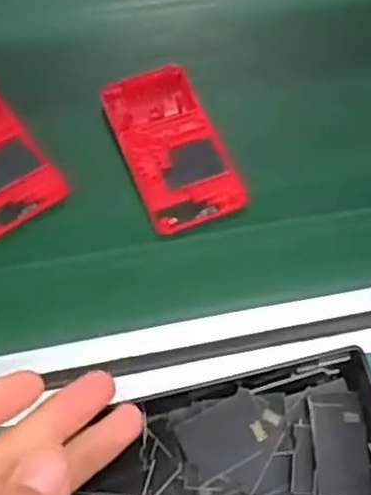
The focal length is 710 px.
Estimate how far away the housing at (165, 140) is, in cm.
47.7
